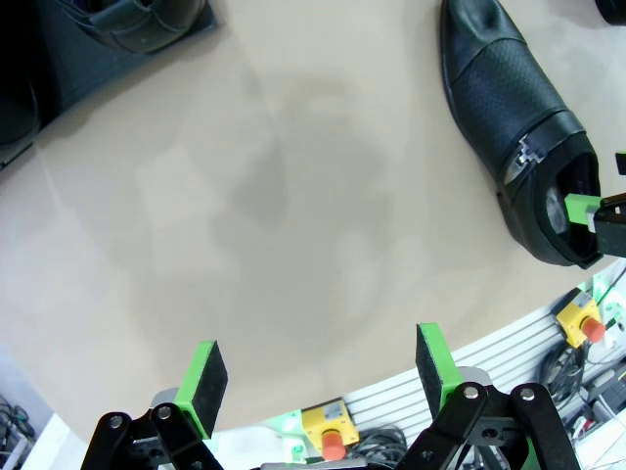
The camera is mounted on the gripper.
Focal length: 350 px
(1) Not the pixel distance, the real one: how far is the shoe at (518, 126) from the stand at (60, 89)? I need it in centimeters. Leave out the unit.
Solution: 35.5
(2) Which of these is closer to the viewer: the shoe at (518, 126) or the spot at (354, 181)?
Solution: shoe at (518, 126)
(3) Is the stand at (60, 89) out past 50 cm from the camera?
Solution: nope
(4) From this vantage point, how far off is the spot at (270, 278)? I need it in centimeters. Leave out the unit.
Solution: 33.4
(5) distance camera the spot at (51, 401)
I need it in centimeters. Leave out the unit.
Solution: 37.6
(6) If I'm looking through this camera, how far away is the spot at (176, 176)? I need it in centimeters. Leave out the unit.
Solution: 29.5
